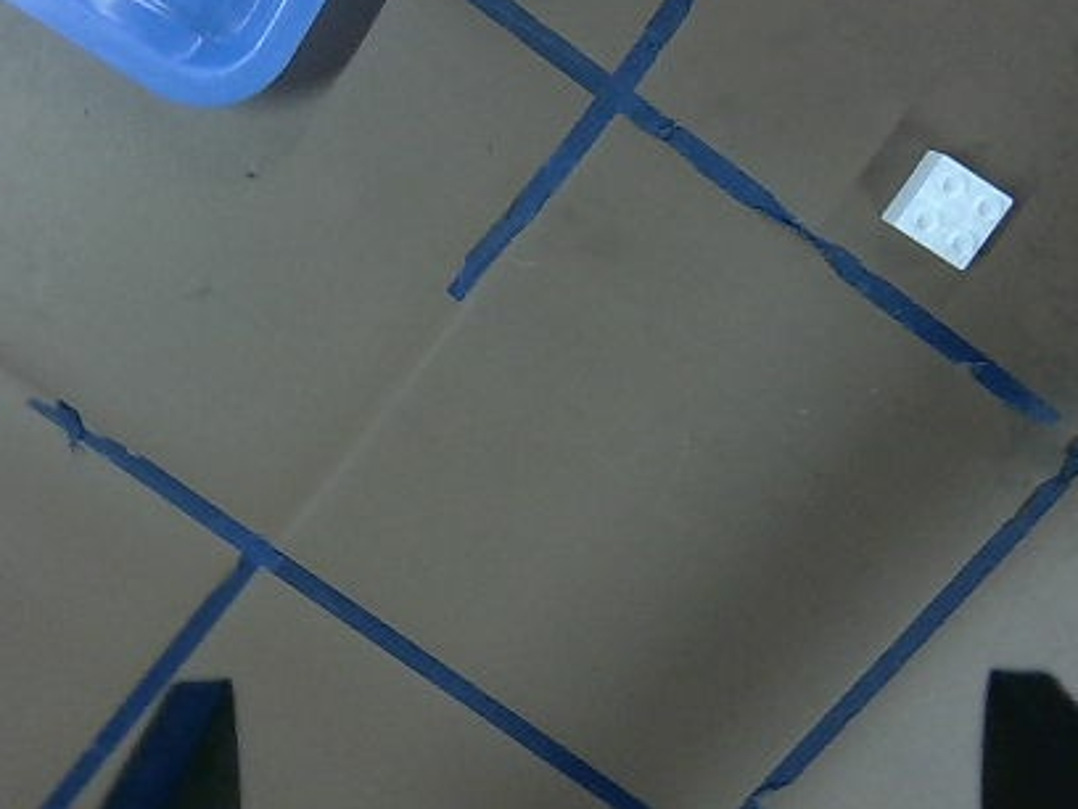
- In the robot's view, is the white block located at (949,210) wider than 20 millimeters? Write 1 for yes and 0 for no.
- 1
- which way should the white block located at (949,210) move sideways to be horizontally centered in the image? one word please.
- Left.
